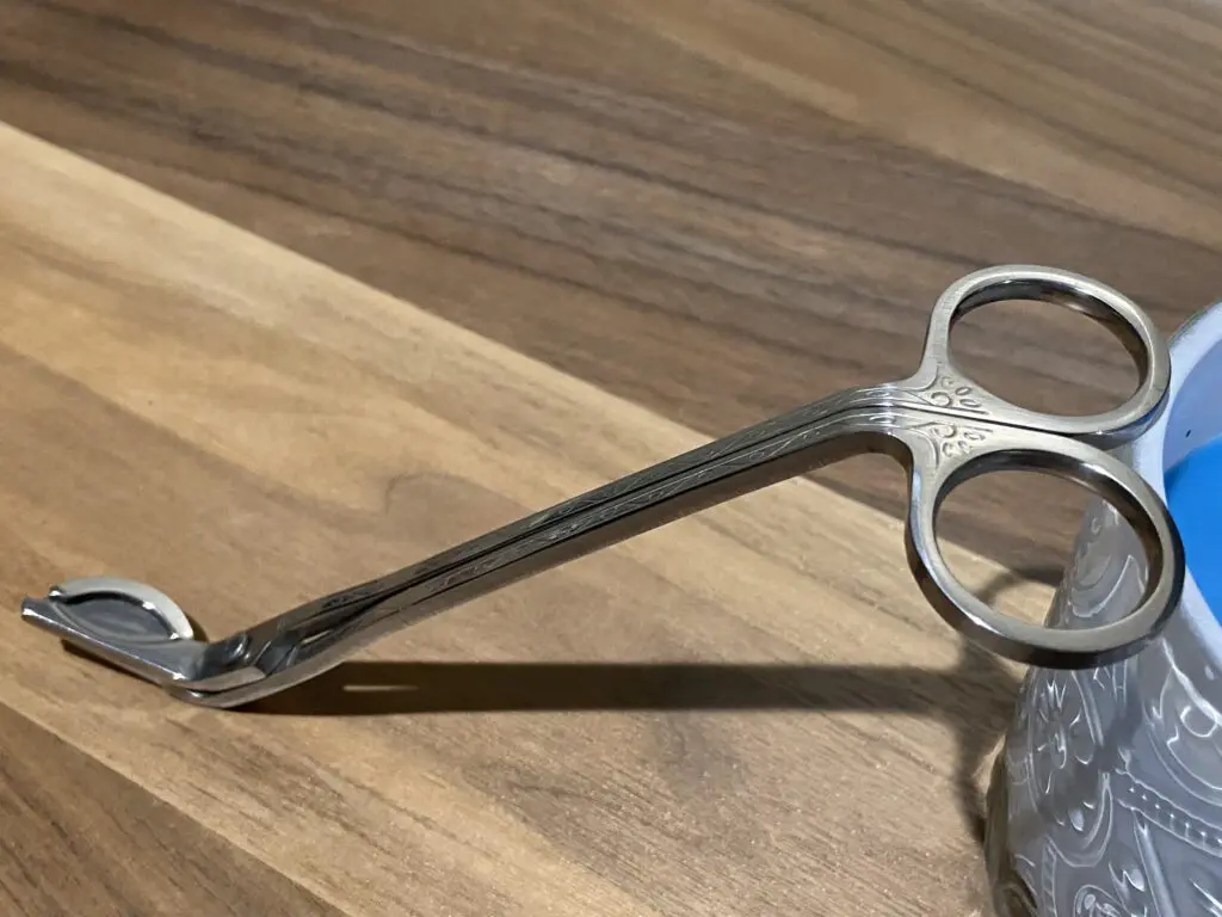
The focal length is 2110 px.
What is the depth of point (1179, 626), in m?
0.26
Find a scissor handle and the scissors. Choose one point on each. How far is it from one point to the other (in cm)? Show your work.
Scissor handle: pixel (1047, 456), depth ~ 28.5 cm
Scissors: pixel (698, 479), depth ~ 30.5 cm
Gap in the image plane ~ 4.6 cm
Depth gap = 30.5 - 28.5 = 2.0 cm
Total distance = sqrt(gap in the image plane**2 + depth gap**2) = sqrt(4.6**2 + 2.0**2) = 5.0 cm
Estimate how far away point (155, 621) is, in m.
0.38
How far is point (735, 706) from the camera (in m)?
0.37
